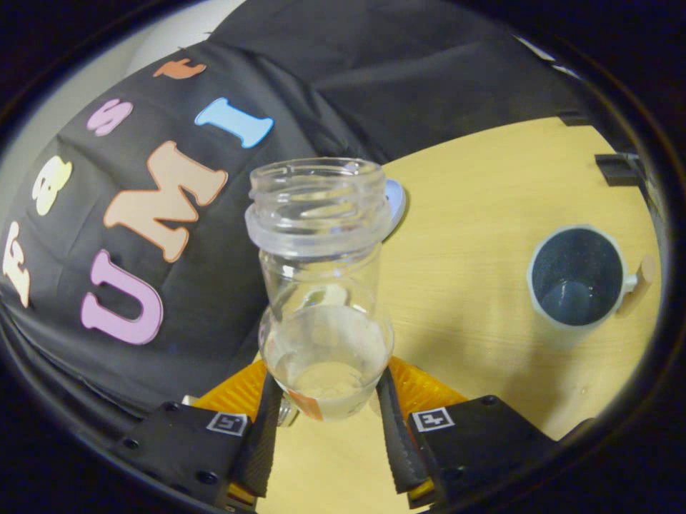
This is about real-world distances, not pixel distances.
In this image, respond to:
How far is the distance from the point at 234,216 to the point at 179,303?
0.342 meters

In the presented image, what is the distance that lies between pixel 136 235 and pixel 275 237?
71.1 centimetres

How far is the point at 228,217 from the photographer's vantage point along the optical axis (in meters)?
0.630

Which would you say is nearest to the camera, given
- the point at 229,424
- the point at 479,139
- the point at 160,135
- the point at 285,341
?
the point at 229,424

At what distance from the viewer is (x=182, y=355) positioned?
21.19 inches

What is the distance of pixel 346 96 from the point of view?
0.698 meters

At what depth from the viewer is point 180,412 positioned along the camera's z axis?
2.14 inches

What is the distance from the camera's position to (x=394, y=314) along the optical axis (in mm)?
295

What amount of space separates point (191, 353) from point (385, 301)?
0.635 m

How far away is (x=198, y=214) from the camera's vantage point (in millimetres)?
580

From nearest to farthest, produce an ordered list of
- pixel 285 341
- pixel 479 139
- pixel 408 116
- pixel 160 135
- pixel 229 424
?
pixel 229 424 < pixel 285 341 < pixel 479 139 < pixel 160 135 < pixel 408 116

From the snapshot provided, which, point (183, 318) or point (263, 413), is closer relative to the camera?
point (263, 413)

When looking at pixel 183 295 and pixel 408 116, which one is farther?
pixel 408 116

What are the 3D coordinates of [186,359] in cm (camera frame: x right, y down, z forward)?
(-48.8, 36.4, 54.3)

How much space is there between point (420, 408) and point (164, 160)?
2.764ft

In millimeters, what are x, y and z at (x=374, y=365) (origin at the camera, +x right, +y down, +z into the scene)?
(15, 55, 94)

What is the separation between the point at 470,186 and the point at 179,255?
0.729m

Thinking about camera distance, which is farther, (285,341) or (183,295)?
(183,295)

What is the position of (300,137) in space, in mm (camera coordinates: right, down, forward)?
(-145, -492, 726)

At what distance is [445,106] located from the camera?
609 mm

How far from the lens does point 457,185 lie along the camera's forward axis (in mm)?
371

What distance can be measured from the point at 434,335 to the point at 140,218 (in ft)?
2.535

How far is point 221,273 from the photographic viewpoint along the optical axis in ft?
2.035
